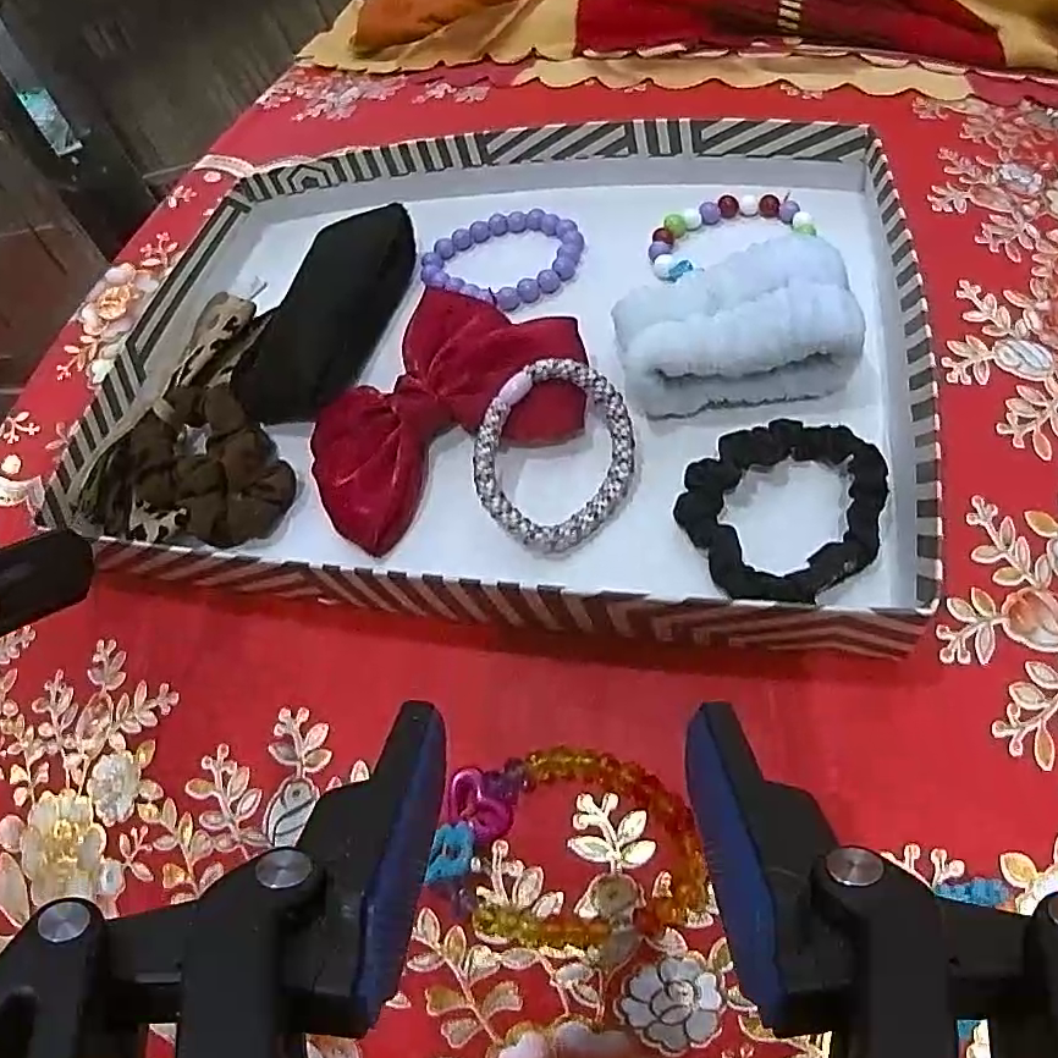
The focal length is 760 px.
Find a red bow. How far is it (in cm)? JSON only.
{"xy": [461, 347], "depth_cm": 26.6}
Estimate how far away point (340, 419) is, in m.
0.270
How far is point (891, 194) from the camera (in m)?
0.251
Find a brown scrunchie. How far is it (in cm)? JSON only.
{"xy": [224, 490], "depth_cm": 26.6}
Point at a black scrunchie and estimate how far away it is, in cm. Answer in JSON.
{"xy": [787, 441], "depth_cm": 22.9}
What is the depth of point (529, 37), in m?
0.422
